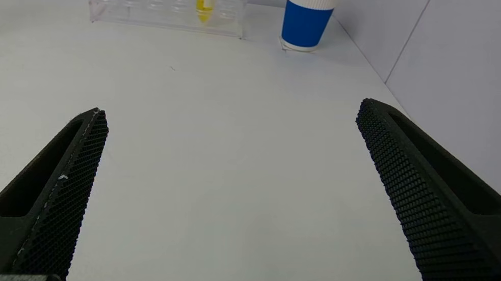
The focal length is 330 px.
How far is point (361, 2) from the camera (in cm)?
55.0
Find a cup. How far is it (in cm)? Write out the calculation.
Position in the image: (311, 4)
Edges: (285, 10), (329, 19)
Span in the image = √((329 - 285)² + (19 - 10)²) = 45 px
True span ≈ 6.3 cm
Depth = focal length · true span / span in the image = 330 · 6.3 / 45 = 46.2 cm
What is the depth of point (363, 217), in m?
0.272
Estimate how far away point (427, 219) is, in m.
0.083
